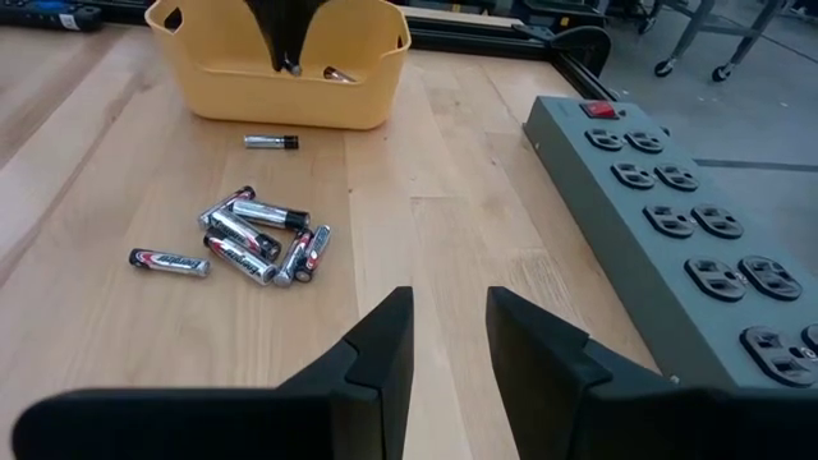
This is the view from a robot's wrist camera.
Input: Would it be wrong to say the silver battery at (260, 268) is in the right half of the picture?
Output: Yes.
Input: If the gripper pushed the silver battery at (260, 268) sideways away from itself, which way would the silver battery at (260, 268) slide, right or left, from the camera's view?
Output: Left.
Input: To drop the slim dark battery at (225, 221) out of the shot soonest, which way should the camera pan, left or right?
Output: Right.
